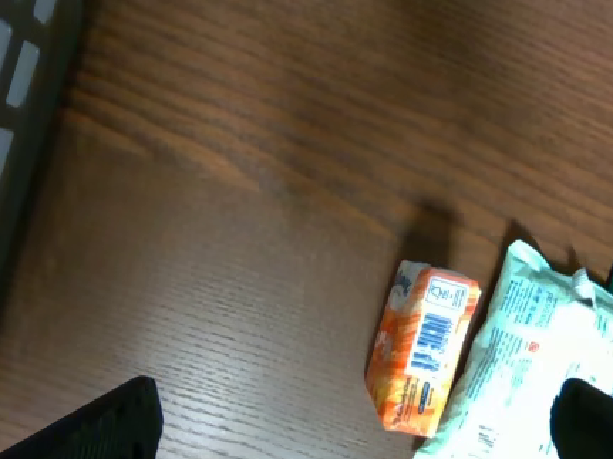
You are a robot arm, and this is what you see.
[INFO] the pale green pouch at (556, 336) depth value: 9.2 in
[INFO] the small orange box at (433, 297) depth estimate: 8.0 in
